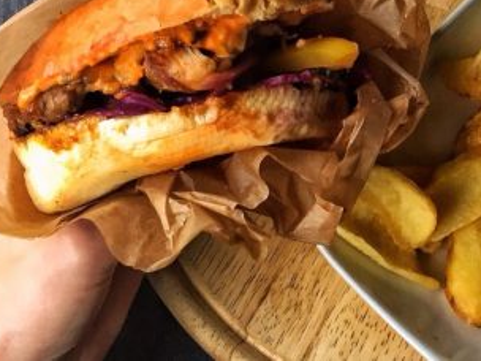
Please estimate how far the burger filling seen at (190, 70) lies from the sandwich held in hand seen at (178, 75). [inches]
0.2

How big is the burger filling seen at (190, 70) along its longest side in inches?
4.8

What is the length of the bottom bun seen at (166, 140) at its widest or tallest, whichever is longer in inches?
4.4

